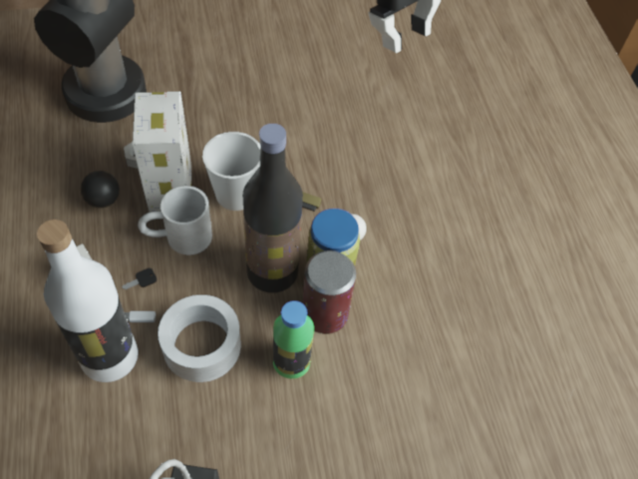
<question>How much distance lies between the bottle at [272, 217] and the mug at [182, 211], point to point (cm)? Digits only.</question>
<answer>24.6</answer>
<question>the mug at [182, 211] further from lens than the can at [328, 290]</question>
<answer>Yes.</answer>
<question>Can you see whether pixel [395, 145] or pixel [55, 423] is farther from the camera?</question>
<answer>pixel [395, 145]</answer>
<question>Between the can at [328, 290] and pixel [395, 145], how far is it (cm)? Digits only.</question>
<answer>38.9</answer>
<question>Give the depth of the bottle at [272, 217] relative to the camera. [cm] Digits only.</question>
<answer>89.0</answer>
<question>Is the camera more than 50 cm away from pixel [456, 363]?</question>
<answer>Yes.</answer>
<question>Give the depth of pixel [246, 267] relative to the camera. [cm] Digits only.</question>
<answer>104.7</answer>
